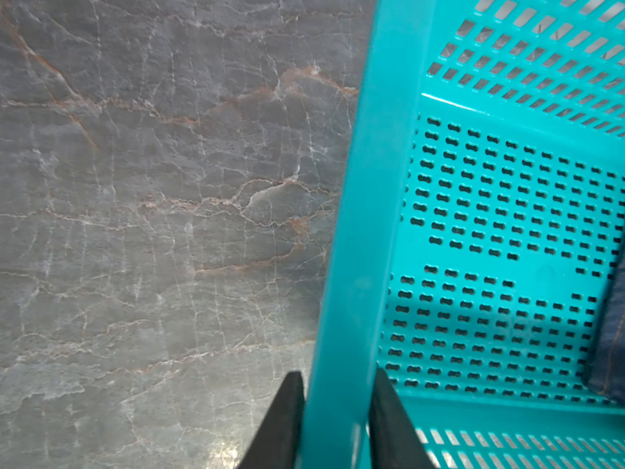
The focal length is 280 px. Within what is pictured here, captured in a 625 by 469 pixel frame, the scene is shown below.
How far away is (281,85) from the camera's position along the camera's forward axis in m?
0.18

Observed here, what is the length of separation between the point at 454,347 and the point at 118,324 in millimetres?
210

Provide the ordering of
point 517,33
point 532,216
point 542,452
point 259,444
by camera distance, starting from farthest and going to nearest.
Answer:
point 532,216 > point 542,452 > point 517,33 > point 259,444

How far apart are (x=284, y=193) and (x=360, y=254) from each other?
11.4 centimetres

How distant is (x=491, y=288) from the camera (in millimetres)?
182

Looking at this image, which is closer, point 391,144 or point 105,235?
point 391,144

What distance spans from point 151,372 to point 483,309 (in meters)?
0.21

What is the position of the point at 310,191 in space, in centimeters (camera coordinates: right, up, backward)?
(-0.1, 2.6, -18.1)

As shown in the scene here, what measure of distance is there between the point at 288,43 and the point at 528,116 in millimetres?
163

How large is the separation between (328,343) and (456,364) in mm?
152

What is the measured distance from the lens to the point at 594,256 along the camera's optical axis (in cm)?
18.9

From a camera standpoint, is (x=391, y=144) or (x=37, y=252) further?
(x=37, y=252)

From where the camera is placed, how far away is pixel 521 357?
0.609 ft

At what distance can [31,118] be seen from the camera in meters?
0.16

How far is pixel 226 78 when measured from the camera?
173mm

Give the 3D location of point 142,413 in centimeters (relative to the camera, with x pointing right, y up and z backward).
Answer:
(-10.0, -9.9, -17.5)

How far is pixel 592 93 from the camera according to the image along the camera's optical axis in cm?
15.2

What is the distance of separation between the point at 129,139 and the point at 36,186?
5.4 cm

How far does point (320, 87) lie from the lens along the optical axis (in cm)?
17.9

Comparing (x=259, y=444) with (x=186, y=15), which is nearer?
(x=259, y=444)

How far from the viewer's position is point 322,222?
0.18m

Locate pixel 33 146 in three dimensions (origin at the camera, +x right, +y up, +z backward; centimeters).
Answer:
(-15.4, 4.6, -16.4)

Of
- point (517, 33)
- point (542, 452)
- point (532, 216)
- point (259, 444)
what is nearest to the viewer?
point (259, 444)
